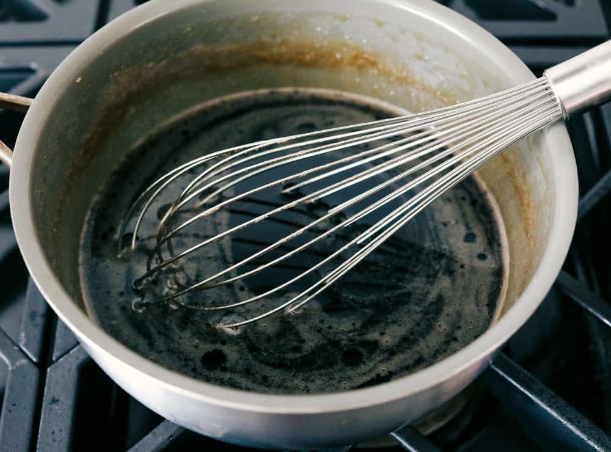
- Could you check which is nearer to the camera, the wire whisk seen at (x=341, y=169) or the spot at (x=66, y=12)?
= wire whisk seen at (x=341, y=169)
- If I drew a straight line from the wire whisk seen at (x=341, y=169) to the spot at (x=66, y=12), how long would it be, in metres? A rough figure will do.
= 0.17
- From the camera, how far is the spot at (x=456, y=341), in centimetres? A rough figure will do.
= 36
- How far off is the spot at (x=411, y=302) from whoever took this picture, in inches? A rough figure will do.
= 15
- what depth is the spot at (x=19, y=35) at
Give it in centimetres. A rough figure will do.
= 43
